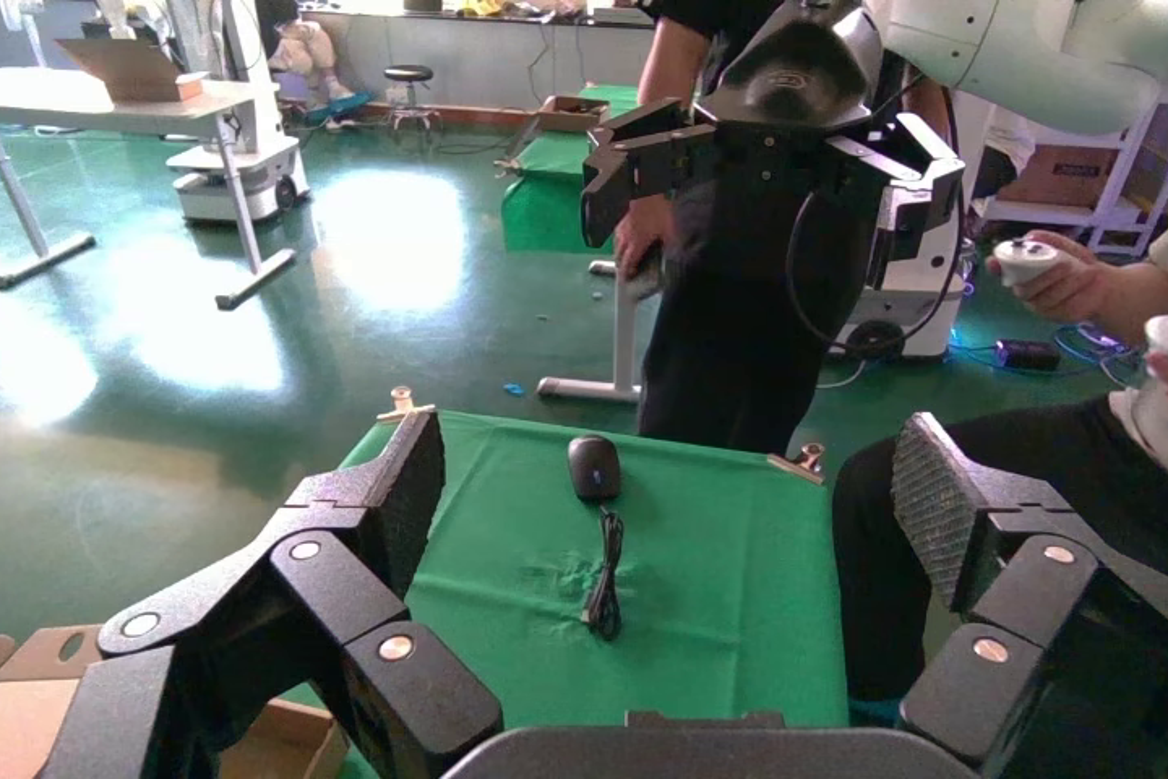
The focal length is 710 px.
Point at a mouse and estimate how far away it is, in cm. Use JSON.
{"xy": [594, 464], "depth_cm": 82.1}
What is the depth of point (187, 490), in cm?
181.3
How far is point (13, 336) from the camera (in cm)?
236.5
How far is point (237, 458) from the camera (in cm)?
192.8
